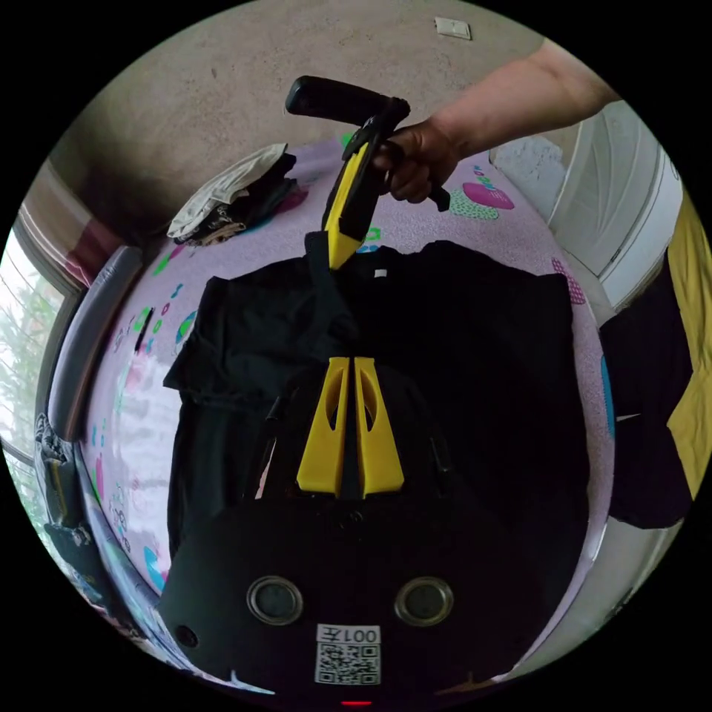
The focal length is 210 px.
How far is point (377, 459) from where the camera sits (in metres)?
0.069

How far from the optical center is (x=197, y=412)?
0.873 feet

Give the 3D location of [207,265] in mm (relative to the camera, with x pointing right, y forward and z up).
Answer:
(-404, 430, 258)

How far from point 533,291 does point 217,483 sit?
0.508m

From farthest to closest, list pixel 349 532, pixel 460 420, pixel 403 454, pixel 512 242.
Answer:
pixel 512 242 → pixel 460 420 → pixel 403 454 → pixel 349 532

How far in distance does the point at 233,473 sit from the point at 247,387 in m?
0.118

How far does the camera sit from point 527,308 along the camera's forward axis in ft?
0.700

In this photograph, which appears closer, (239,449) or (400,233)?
(239,449)

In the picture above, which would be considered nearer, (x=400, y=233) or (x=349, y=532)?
(x=349, y=532)

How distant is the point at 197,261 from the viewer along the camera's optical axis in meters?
0.458

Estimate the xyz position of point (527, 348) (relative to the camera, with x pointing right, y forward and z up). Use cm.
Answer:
(19.6, 19.8, 1.7)

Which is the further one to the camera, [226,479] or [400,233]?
[400,233]

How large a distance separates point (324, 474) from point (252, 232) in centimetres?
59.4

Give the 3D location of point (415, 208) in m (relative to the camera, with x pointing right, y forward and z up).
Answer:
(0.118, 0.363, 0.327)

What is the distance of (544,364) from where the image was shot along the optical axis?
0.605 feet

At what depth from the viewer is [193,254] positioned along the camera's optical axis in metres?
0.491

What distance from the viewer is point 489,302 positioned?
0.760ft

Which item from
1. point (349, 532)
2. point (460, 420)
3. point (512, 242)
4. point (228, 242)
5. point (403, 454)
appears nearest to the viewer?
point (349, 532)

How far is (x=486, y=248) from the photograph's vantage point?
0.291m

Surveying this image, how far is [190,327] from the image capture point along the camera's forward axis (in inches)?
13.63

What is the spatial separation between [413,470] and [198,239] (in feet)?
2.431

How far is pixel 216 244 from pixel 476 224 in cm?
66.3

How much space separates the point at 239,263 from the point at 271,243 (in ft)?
0.277
